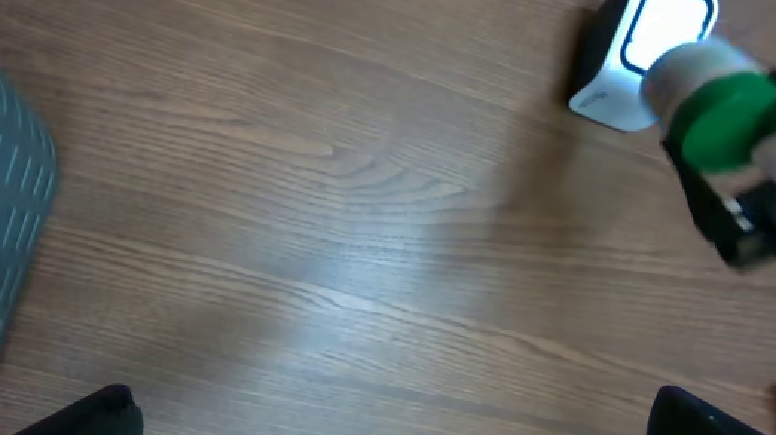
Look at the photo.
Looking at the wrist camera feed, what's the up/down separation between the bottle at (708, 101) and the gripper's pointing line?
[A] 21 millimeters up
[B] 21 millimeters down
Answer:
[A]
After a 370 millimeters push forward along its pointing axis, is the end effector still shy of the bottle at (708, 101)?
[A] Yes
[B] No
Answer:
[B]
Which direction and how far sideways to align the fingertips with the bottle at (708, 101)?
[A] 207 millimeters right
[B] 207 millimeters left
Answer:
[A]
